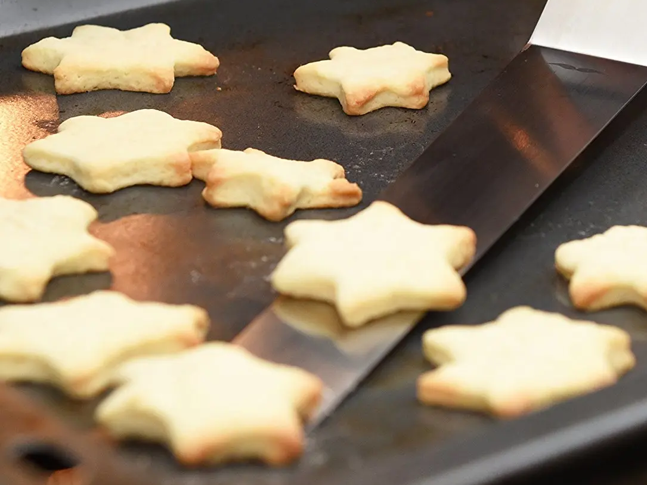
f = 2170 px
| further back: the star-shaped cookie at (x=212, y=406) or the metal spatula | the metal spatula |
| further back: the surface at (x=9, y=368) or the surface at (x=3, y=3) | the surface at (x=3, y=3) |
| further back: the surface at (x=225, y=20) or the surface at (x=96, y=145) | the surface at (x=225, y=20) |
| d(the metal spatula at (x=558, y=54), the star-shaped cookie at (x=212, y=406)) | 228 mm |
